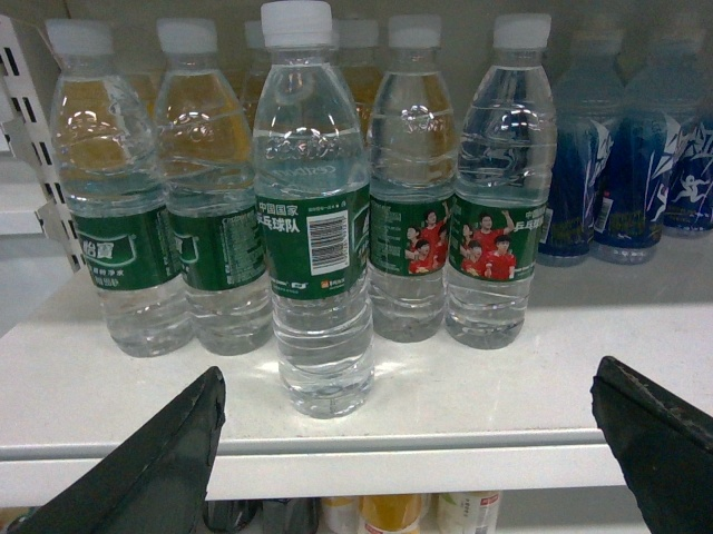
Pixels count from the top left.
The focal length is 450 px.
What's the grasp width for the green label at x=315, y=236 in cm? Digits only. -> 5.3
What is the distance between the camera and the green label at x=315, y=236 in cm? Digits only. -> 21.3
